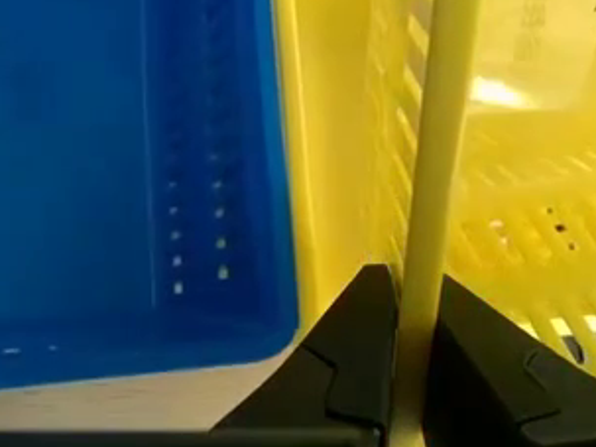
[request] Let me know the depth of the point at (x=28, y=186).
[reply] 17.4 centimeters
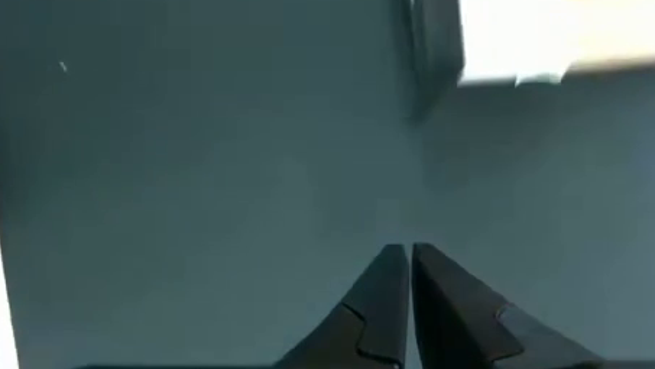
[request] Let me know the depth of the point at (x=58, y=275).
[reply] 34.8 centimeters
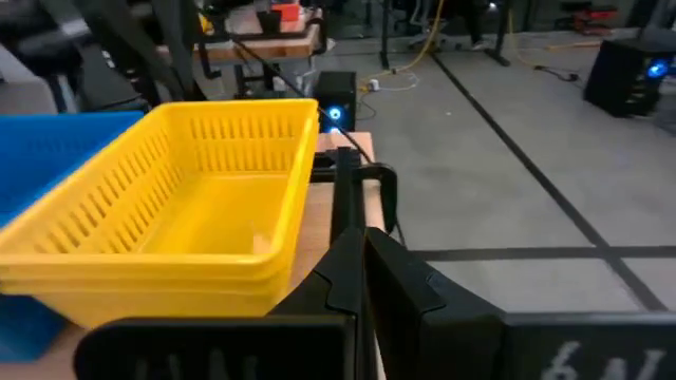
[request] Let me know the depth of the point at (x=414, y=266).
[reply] 7.7 centimeters
